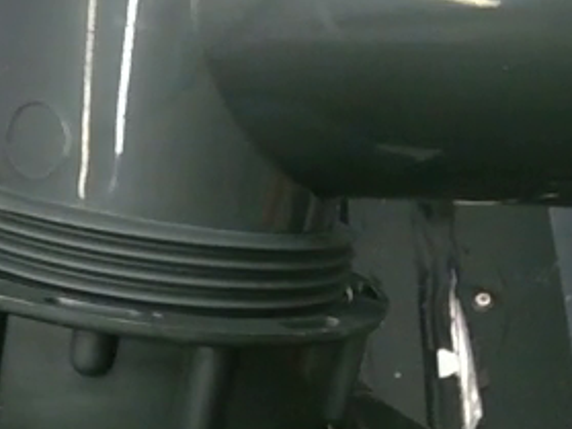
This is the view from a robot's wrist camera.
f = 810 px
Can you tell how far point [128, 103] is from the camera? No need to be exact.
about 3 inches
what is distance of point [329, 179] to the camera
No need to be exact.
about 4 inches
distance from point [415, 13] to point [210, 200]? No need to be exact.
about 1 inch
